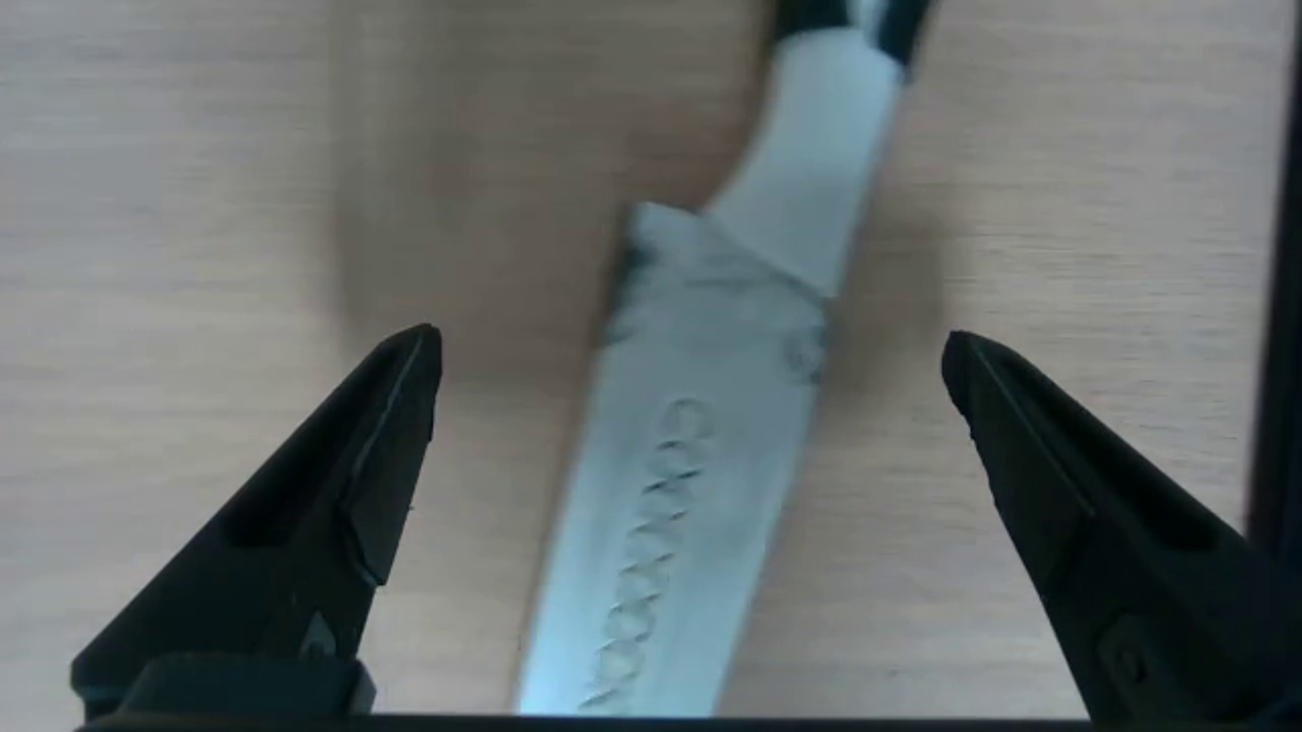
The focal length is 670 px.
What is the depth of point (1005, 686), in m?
0.132
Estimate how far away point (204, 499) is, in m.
0.128
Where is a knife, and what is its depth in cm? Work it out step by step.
Position in the image: (702, 395)
Edge pixels: (608, 323), (819, 383)
Span in the image = √((819 - 608)² + (383 - 323)²) = 219 px
True span ≈ 4.1 cm
Distance = focal length · true span / span in the image = 670 · 4.1 / 219 = 12.5 cm
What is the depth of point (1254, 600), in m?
0.067
